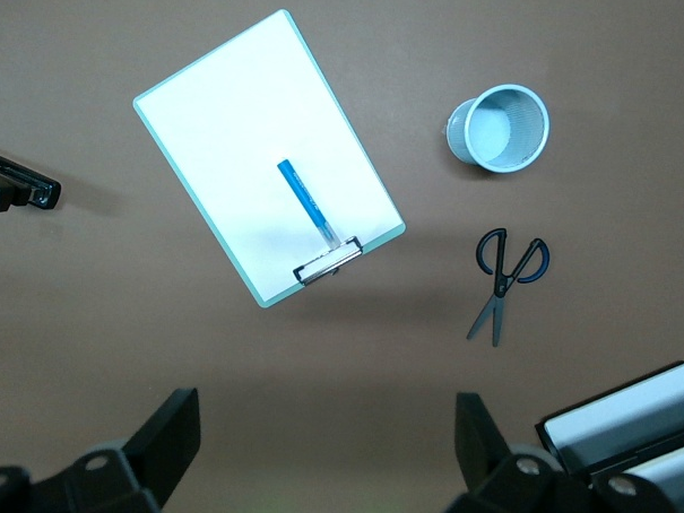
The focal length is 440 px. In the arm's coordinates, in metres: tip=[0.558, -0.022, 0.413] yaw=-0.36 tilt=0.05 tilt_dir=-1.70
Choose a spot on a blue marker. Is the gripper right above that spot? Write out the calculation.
Blue marker: at (285, 167)
Where the gripper would land: (345, 238)
Gap right in the image ~ -0.071 m
Gap up in the image ~ 0.092 m
Image right, in the arm's axes = (cos(yaw), sin(yaw)) = (cos(-0.36), sin(-0.36)) = (0.936, -0.352)
Image up, in the arm's axes = (-sin(yaw), cos(yaw)) = (0.352, 0.936)
Move = gap right * image right + gap up * image up = -0.071 * (0.936, -0.352) + 0.092 * (0.352, 0.936) = (-0.034, 0.111) m
Target = tip + move = (0.558, -0.022) + (-0.034, 0.111) = (0.524, 0.089) m
Length of the move = sqrt((-0.034)**2 + 0.111**2) = 0.116 m
Lined up (within 0.02 m)? 0.116 >= 0.02, so no
